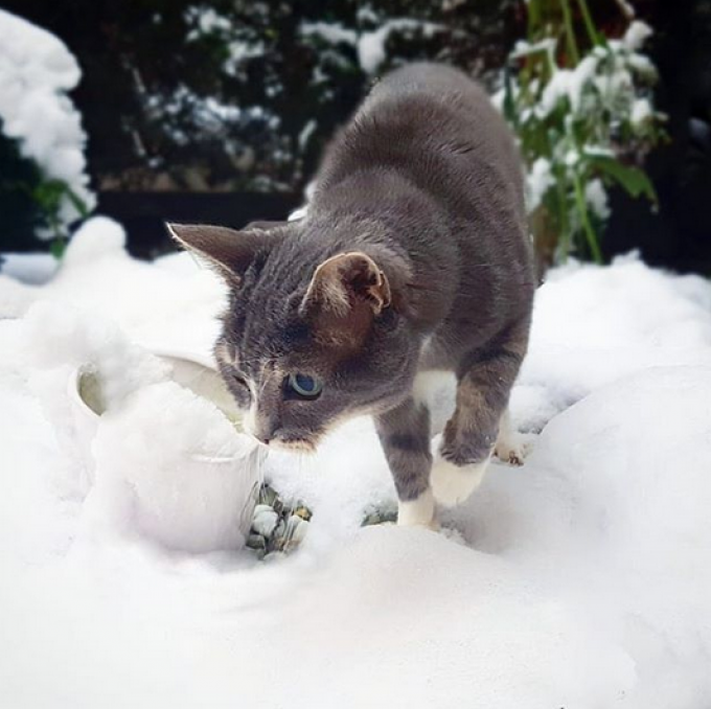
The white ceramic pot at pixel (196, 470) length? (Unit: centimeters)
17.7 cm.
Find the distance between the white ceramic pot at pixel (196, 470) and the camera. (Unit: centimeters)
99.2 cm.
